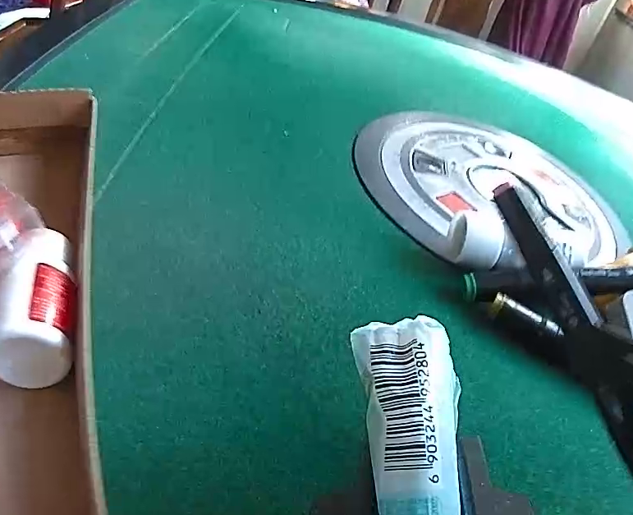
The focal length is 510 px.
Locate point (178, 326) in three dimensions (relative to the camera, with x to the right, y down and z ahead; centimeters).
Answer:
(-6.0, 2.8, 21.2)

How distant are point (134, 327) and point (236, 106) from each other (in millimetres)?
219

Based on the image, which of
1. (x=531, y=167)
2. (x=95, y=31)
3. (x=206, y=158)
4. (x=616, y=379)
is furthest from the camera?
(x=95, y=31)

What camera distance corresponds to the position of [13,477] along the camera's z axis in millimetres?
142

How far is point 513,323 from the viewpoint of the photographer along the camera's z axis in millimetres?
242

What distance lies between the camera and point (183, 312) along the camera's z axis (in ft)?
0.72

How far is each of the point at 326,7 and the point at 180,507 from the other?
66.0 centimetres

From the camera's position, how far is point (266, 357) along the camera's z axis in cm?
20.9

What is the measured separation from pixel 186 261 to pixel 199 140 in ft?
0.38

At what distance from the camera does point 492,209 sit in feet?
1.09

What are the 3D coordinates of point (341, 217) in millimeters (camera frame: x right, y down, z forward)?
(14, -23, 292)

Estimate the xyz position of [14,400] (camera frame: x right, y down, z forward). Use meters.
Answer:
(-0.118, 0.048, 0.164)

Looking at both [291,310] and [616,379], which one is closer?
[616,379]

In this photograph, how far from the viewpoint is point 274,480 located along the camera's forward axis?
0.17 m

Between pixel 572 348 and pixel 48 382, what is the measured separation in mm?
190

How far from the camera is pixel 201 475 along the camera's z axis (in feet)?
0.54

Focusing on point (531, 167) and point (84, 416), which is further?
point (531, 167)

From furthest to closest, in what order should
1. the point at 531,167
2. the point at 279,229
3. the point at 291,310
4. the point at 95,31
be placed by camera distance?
the point at 95,31 > the point at 531,167 > the point at 279,229 > the point at 291,310

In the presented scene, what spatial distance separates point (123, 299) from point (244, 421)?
0.08 meters

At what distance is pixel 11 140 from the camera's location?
0.859 feet

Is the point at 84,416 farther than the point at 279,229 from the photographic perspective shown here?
No

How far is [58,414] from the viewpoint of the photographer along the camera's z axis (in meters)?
0.17

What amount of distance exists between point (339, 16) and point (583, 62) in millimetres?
1731
